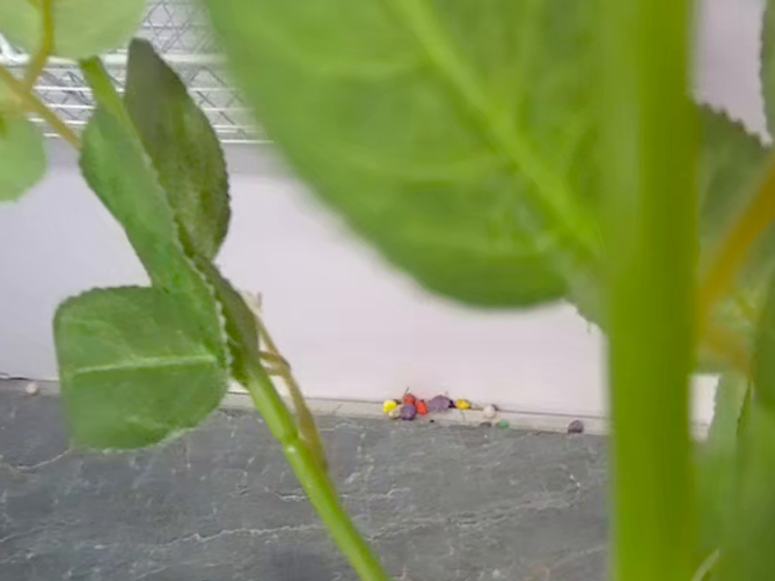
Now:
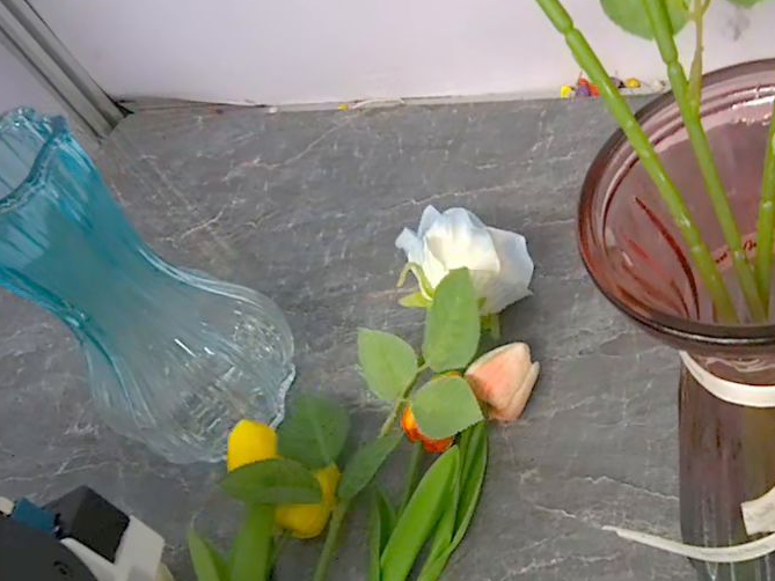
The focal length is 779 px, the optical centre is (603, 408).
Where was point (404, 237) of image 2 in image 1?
out of view
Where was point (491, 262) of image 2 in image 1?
out of view
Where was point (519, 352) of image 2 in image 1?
out of view
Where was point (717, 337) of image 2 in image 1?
out of view
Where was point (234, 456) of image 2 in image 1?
out of view
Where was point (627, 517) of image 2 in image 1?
out of view
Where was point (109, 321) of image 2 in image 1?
out of view
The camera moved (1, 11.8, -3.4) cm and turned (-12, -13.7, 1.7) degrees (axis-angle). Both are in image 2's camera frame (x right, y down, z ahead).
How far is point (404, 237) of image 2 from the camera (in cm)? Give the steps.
Match in image 1: out of view, so can't triangulate
Depth by eye ≈ 47.2 cm
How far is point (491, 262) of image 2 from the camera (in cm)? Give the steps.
Match in image 1: out of view, so can't triangulate
Depth by eye ≈ 46.6 cm
